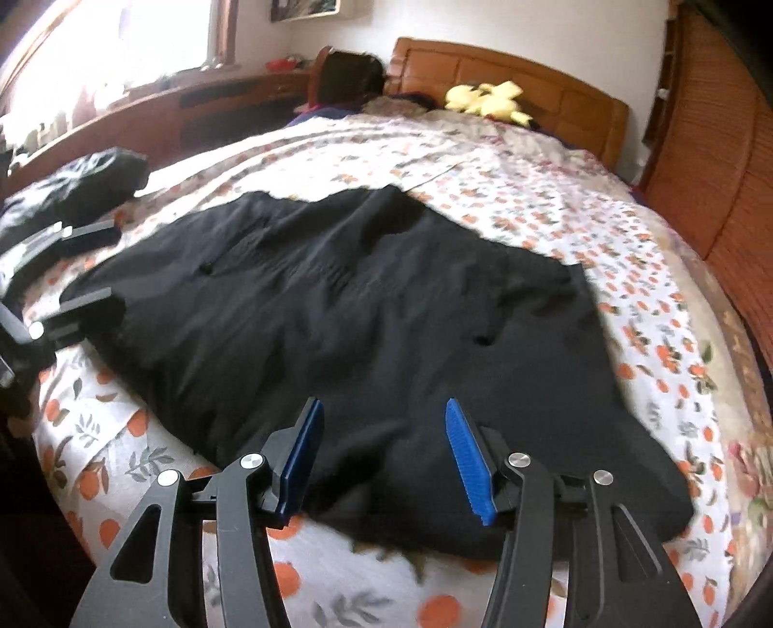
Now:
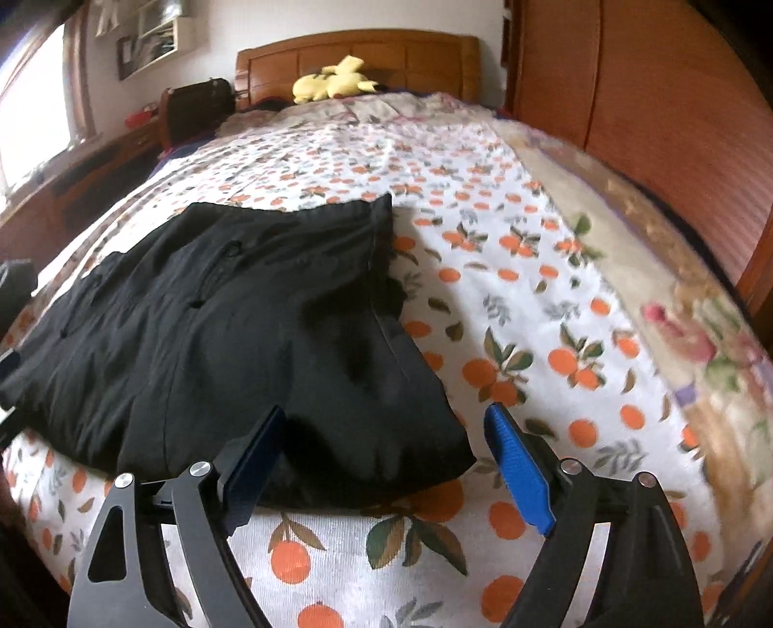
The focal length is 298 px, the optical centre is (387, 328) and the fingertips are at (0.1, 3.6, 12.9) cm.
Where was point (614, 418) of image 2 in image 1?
[700, 521]
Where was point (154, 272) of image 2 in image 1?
[360, 247]
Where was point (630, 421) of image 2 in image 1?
[707, 526]
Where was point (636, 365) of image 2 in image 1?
[718, 487]
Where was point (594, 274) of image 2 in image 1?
[709, 404]
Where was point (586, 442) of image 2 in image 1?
[684, 534]
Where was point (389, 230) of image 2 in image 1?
[591, 310]
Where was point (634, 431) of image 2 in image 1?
[707, 534]
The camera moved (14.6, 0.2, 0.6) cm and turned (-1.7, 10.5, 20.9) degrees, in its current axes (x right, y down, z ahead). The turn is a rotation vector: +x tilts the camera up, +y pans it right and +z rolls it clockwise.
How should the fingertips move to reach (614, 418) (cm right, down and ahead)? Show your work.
In image 1: (700, 521)
Lens distortion: too large to triangulate
Depth ~ 14.7 cm
Right of the camera ~ 14.9 cm
Down from the camera ~ 5.9 cm
From the fingertips = (right, down, depth) - fingertips = (14.9, 5.9, 14.7) - (0.1, 3.6, 12.9) = (14.8, 2.3, 1.8) cm
Is that point where the fingertips would close? no
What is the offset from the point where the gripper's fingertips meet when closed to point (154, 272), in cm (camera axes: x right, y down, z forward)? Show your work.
In image 1: (360, 247)
Lens distortion: too large to triangulate
Depth ~ 22.4 cm
Right of the camera ~ -23.1 cm
Down from the camera ~ -5.6 cm
From the fingertips = (right, down, depth) - fingertips = (-23.1, -5.6, 22.4) - (0.1, 3.6, 12.9) = (-23.2, -9.2, 9.5) cm
Is that point where the fingertips would close? no
